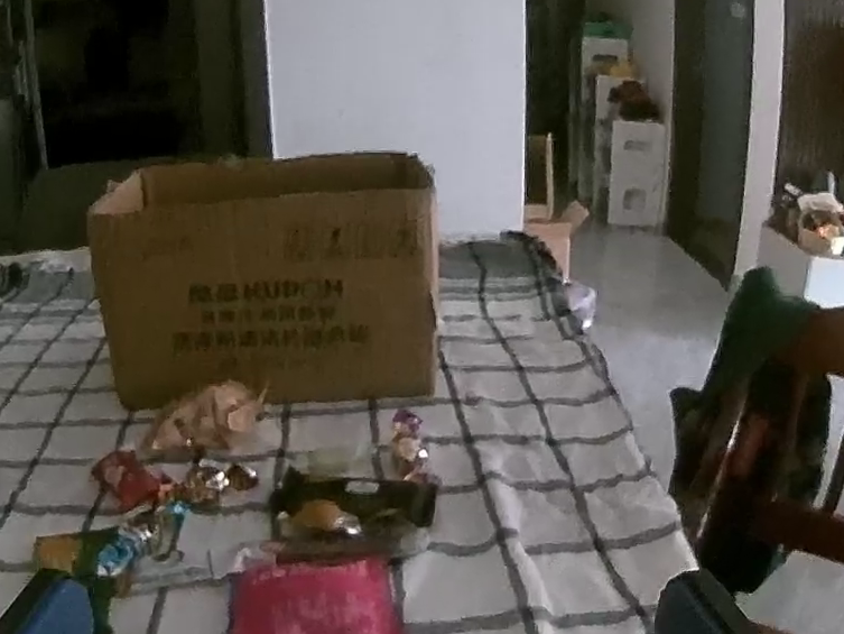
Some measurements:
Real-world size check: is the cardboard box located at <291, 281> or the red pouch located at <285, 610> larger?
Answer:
cardboard box
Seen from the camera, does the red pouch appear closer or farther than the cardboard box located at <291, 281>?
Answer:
closer
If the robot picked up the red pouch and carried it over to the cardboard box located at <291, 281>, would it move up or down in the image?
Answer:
up
